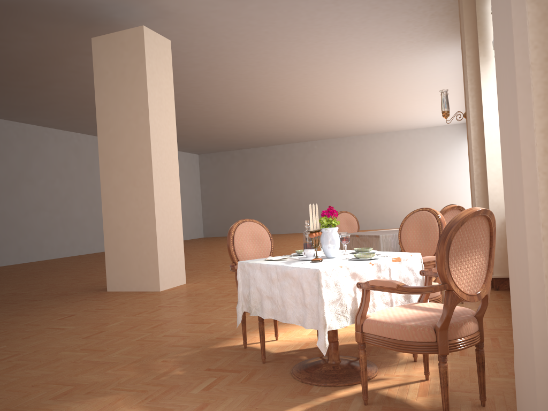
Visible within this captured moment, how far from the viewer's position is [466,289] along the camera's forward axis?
2055 mm

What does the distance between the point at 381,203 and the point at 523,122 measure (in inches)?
748

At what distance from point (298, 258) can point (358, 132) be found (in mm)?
17155

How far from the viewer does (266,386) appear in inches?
104

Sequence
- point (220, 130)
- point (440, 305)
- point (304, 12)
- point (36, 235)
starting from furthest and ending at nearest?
point (220, 130) > point (36, 235) > point (304, 12) > point (440, 305)

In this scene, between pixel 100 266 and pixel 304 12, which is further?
pixel 100 266

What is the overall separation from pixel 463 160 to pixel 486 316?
16010 millimetres

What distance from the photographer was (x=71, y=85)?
10275 millimetres

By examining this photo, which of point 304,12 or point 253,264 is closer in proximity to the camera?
point 253,264

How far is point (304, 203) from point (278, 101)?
8524 mm

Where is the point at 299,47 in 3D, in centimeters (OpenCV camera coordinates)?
(47, -304, 884)

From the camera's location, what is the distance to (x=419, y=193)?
19.2 metres

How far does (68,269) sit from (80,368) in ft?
26.5

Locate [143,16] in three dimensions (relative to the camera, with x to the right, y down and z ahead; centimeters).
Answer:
(-194, -290, 705)

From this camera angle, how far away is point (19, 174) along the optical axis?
13.4 m

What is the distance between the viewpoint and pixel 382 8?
7327mm

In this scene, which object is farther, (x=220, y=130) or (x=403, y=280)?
(x=220, y=130)

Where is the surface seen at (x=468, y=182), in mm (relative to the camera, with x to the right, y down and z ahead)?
(7603, -1136, 18548)

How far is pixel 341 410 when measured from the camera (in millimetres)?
2262

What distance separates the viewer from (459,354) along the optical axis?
2989mm

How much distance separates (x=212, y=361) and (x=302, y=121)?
44.9 ft

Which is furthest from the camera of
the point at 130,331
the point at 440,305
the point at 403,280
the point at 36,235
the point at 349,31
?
the point at 36,235

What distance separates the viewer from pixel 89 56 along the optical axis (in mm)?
8611
